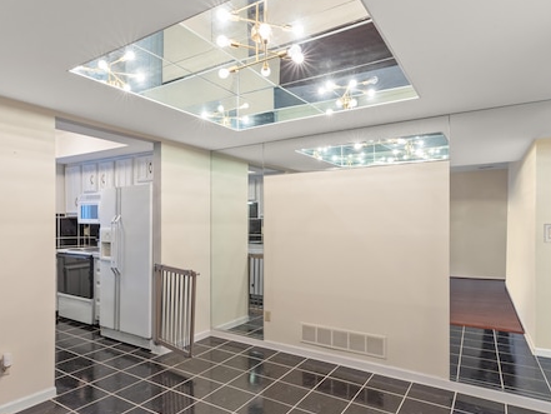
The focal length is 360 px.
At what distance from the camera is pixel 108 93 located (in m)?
2.56

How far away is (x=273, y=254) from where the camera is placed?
161 inches

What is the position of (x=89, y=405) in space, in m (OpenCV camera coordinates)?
(-1.44, 1.53, 2.57)

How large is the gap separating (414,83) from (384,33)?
0.76m

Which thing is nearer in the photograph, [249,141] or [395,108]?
[395,108]

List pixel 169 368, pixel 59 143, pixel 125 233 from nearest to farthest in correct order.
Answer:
pixel 169 368 → pixel 125 233 → pixel 59 143

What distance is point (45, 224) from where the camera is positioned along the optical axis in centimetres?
276

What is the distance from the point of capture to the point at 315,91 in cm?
289

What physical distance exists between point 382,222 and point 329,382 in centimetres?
155

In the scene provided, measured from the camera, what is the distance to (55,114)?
2.89 meters

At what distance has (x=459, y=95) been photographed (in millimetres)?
2823

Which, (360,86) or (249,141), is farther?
(249,141)

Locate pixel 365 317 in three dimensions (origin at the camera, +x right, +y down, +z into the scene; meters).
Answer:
(0.86, 1.07, 3.52)

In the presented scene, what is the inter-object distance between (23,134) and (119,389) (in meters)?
2.20

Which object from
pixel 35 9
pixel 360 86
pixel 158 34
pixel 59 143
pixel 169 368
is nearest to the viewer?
pixel 35 9

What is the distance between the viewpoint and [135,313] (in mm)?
3906

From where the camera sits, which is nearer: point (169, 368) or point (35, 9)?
point (35, 9)

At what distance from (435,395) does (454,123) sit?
90.6 inches

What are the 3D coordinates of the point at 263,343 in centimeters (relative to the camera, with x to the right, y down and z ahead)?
(-15, 158, 408)

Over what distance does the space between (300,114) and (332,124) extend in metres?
0.37

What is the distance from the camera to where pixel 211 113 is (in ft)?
10.9

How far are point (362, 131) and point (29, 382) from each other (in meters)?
3.58

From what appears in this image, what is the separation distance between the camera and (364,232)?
3.58 metres
